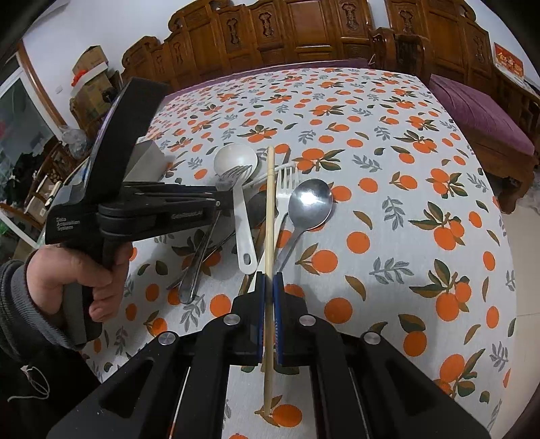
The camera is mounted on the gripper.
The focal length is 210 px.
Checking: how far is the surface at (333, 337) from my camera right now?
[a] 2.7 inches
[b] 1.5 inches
a
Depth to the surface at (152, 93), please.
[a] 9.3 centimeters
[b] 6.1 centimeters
a
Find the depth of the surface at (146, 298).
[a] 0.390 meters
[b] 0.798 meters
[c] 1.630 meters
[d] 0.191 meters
d
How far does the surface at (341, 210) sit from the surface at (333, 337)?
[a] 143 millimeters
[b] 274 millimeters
a
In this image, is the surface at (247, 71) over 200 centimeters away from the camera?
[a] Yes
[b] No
b
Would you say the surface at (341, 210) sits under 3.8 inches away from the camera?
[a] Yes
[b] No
b
